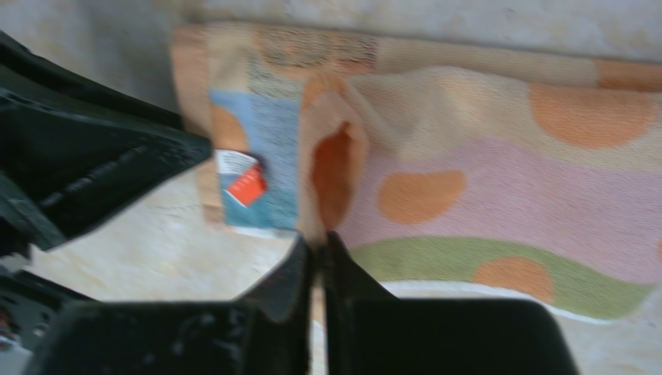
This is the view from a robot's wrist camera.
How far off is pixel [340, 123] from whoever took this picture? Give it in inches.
4.7

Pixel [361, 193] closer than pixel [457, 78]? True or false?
False

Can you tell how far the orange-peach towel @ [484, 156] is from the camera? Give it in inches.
6.4

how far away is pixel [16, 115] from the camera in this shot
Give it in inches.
4.7

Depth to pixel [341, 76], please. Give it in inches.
6.2

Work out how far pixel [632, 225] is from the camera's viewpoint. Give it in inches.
6.5

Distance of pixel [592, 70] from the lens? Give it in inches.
5.9

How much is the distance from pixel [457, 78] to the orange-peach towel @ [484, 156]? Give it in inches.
1.6

